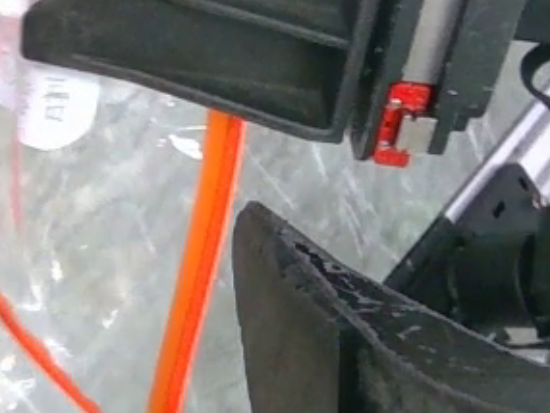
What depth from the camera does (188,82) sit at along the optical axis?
19.5cm

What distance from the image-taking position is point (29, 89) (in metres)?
0.206

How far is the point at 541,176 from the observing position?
692mm

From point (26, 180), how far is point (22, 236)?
3.1 cm

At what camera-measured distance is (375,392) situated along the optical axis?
8.1cm

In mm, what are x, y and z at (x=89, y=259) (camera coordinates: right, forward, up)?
(-105, 466, -30)

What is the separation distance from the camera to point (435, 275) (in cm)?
60.7

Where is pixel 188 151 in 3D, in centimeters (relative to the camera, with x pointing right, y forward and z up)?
(-5.4, 51.3, 3.4)

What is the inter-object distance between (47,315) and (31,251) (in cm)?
3.5

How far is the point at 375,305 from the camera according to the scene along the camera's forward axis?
0.101 metres

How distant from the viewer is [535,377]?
8.2cm

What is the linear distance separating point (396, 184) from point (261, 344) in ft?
1.604

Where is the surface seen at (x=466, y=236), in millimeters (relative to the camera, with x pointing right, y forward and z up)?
(127, 625, -19)

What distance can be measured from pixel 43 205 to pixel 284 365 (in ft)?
1.188

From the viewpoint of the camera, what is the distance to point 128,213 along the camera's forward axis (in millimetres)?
484

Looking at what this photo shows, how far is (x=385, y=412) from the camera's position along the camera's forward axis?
79mm
